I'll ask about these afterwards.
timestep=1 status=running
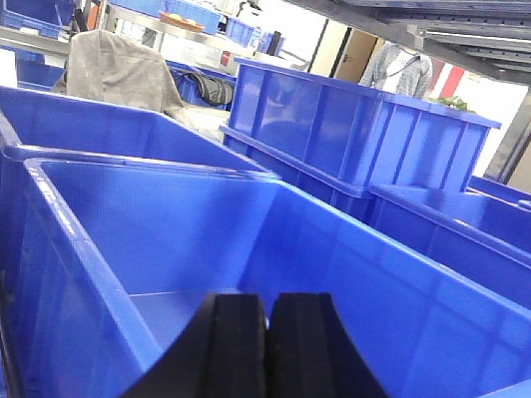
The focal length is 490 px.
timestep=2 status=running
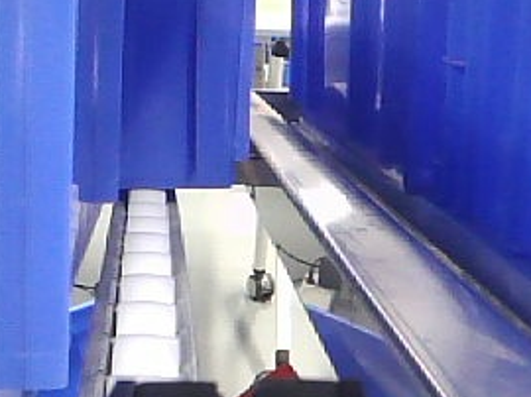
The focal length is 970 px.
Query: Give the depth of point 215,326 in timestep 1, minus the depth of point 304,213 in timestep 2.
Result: -449mm
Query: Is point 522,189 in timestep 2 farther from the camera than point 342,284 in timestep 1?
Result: No
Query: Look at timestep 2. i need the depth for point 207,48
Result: 581mm
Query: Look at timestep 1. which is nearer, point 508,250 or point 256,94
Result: Point 508,250
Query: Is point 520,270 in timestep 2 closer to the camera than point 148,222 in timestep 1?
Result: Yes
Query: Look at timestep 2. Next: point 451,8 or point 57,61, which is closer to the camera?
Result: Point 57,61
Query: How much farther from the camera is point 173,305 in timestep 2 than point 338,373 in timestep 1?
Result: 363mm
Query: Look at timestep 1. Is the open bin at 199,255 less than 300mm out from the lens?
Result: No
